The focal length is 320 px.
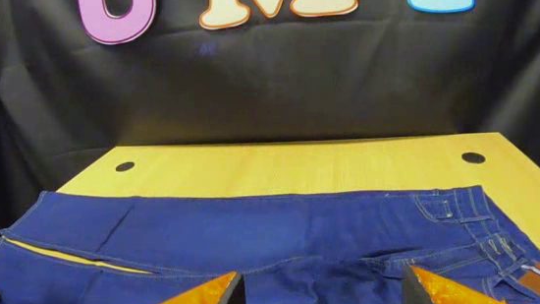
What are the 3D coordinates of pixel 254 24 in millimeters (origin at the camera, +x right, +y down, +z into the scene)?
(-43, -322, 654)

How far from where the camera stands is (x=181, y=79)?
2.347 ft

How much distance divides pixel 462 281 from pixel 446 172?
0.938ft

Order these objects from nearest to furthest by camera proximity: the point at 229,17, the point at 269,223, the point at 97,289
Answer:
the point at 97,289
the point at 269,223
the point at 229,17

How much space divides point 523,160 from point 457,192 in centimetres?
23.2

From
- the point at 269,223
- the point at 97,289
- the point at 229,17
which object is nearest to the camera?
the point at 97,289

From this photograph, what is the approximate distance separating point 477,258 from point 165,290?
1.280ft

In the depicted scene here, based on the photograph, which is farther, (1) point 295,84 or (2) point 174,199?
(1) point 295,84

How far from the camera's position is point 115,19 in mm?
625

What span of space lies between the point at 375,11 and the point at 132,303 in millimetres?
754

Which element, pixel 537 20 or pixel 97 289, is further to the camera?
pixel 537 20

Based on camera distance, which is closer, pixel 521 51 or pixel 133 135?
pixel 521 51

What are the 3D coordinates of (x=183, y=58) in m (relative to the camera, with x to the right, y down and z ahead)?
(-0.210, -0.242, 0.691)

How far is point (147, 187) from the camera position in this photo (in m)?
0.612

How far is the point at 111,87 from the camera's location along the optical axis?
723 millimetres

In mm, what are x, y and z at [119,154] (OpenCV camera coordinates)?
(-411, 12, 786)

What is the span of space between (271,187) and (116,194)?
12.90 inches

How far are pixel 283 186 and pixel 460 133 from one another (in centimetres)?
47.9

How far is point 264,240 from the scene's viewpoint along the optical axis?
0.423 m

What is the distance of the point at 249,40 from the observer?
26.42 inches

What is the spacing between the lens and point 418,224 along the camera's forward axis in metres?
0.400

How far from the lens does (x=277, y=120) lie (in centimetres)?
75.2

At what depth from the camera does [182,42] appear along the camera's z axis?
67.4cm
